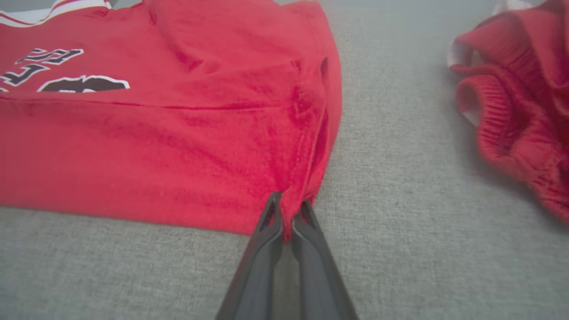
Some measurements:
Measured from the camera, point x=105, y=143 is 119 mm away.
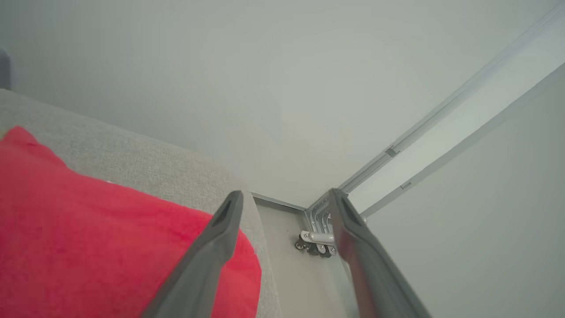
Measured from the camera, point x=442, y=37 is 492 mm away.
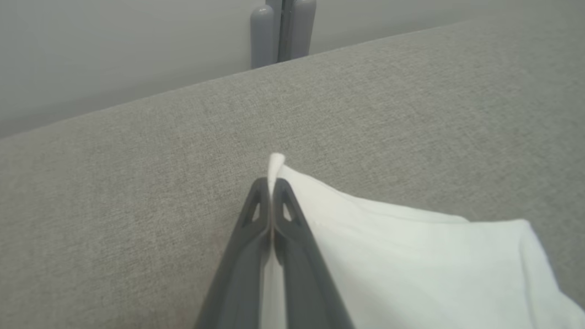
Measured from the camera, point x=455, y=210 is 141 mm away.
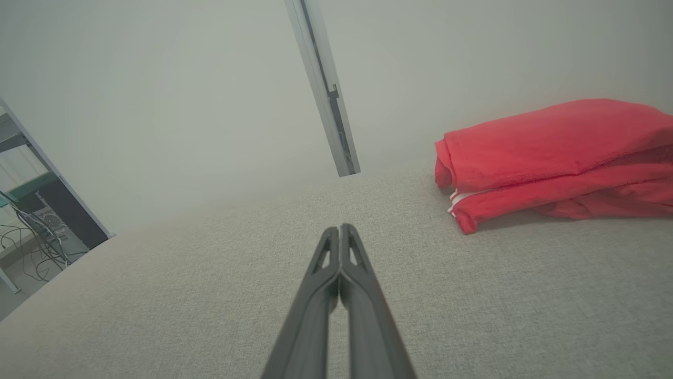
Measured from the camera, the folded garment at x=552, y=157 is 237 mm away.
